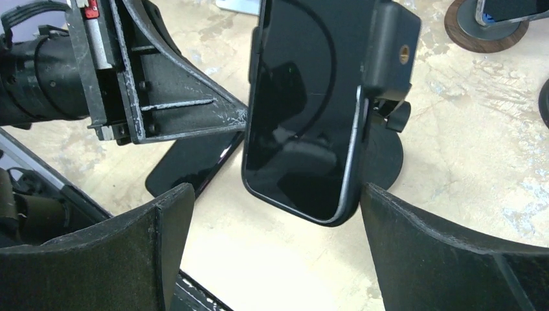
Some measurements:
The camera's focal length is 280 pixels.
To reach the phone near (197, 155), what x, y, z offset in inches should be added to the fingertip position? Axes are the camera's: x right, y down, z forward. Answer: -4.3, -0.8, 8.8
